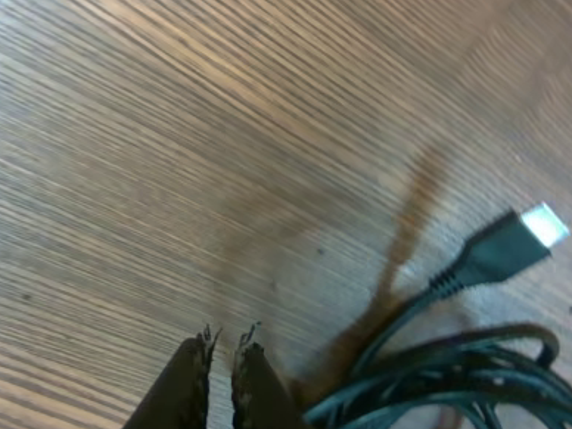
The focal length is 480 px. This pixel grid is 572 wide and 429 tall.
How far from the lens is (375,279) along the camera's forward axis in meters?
0.21

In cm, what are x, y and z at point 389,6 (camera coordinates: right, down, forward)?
(3.7, -7.5, 17.4)

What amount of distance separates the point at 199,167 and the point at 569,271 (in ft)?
0.61

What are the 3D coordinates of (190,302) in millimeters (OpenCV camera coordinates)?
(-38, 35, 188)

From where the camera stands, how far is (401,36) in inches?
7.04

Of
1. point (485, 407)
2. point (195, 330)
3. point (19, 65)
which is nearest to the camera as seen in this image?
point (19, 65)

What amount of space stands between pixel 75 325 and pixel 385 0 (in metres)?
0.17

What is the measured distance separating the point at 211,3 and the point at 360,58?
5.8 cm

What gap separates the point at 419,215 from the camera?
20.7 cm

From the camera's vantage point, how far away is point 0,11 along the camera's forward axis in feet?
0.44

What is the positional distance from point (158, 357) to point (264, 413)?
13.8cm

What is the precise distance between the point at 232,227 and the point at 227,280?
2.2 cm

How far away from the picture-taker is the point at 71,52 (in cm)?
14.5

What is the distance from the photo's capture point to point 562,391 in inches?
8.69

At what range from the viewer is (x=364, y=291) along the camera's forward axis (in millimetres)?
211

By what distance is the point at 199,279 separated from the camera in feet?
0.61

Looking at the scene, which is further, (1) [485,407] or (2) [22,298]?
(1) [485,407]

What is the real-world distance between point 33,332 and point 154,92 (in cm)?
10.1

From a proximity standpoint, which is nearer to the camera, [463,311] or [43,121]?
[43,121]

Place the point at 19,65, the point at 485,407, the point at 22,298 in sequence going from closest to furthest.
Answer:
1. the point at 19,65
2. the point at 22,298
3. the point at 485,407

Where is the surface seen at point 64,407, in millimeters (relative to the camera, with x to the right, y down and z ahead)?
(-90, 78, 186)

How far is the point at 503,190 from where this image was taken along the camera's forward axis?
216 mm

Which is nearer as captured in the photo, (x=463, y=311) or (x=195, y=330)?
(x=195, y=330)
